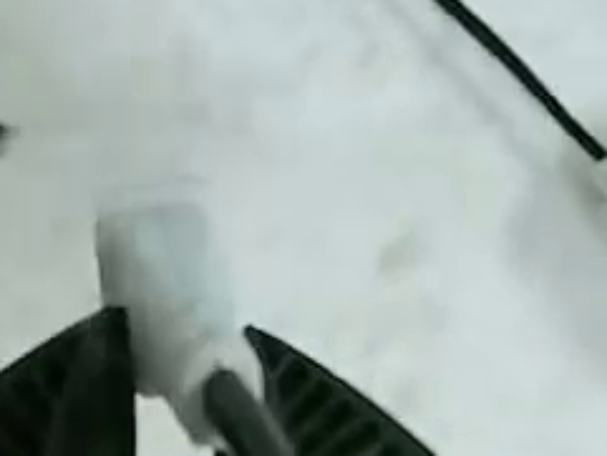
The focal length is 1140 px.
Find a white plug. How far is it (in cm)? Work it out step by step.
Location: (162, 275)
Opposite edges: (132, 338), (233, 298)
Apparent span = √((233 − 132)² + (338 − 298)²) = 109 px
True span ≈ 1.3 cm
Depth = focal length × true span / apparent span = 1140 × 1.3 / 109 = 13.6 cm
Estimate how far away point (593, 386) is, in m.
0.254
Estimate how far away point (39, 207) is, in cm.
26.6
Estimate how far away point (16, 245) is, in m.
0.263
